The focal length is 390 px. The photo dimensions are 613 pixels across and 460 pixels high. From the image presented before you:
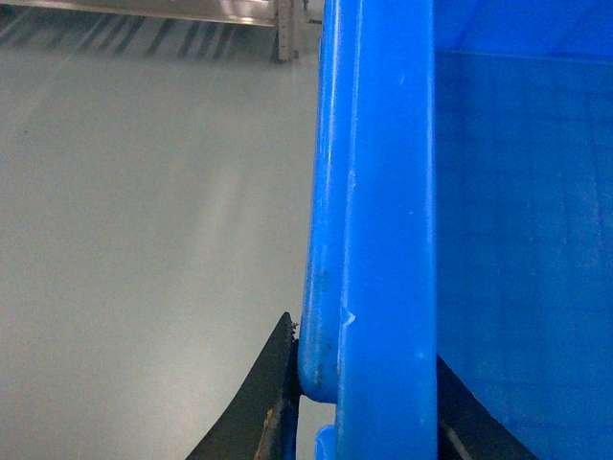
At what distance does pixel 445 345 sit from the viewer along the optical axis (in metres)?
0.21

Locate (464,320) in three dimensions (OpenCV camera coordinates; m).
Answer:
(0.085, 0.047, 0.220)

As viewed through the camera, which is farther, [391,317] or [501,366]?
[501,366]

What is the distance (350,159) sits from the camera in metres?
0.07

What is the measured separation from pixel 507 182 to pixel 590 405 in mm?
134

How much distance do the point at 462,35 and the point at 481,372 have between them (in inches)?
7.88

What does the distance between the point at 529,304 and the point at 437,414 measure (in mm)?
192

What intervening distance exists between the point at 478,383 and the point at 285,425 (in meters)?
0.18

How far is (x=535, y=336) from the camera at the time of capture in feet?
0.72

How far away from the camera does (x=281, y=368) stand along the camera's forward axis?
76 millimetres

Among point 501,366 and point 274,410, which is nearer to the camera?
point 274,410

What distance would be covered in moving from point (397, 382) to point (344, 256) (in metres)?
0.02

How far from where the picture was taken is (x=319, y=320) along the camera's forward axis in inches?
2.78

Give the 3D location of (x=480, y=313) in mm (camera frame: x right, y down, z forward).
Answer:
(94, 43, 222)

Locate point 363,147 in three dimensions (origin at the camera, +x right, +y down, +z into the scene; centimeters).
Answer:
(0.8, -1.6, 6.7)

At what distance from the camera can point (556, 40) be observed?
0.24 m

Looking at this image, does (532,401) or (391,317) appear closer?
(391,317)

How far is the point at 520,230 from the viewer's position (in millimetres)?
232

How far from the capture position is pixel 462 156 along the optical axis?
242 mm

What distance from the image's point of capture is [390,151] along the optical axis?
6.7cm

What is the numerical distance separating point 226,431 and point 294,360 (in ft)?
0.08
